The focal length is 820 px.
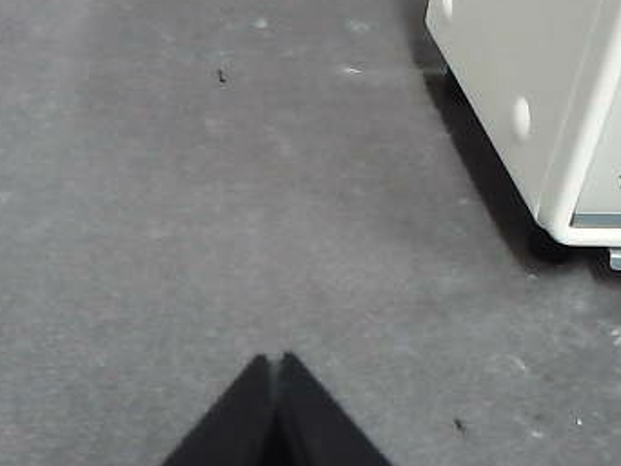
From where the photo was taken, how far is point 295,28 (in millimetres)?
533

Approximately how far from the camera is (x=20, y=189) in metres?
0.358

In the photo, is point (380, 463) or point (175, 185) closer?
point (380, 463)

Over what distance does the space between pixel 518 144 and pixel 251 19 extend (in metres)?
0.256

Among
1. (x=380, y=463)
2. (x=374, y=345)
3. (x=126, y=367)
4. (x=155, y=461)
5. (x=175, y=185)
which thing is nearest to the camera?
(x=380, y=463)

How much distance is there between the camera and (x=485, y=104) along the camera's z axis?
1.246ft

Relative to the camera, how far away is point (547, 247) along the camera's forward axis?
0.363 m

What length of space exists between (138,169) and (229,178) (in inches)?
1.68

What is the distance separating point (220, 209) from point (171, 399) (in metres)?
0.110

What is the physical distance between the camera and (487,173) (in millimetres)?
409

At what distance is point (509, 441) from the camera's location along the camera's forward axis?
27.6 cm

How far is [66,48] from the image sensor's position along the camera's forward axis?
0.476 meters

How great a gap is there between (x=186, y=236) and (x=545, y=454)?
6.35 inches

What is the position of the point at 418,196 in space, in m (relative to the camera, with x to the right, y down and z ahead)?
(0.050, -0.017, 0.386)

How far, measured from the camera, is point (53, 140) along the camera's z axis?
1.294 feet

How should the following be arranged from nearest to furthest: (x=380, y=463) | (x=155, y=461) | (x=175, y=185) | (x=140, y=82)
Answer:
(x=380, y=463) → (x=155, y=461) → (x=175, y=185) → (x=140, y=82)

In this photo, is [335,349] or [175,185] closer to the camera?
[335,349]

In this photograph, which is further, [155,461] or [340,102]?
[340,102]

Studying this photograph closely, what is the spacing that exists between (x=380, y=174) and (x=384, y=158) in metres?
0.016

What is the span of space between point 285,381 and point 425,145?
32.5cm

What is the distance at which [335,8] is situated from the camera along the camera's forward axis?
56.9 centimetres

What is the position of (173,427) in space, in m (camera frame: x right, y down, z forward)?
(-0.044, 0.062, 0.266)

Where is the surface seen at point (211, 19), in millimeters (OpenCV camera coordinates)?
(-65, -141, 532)
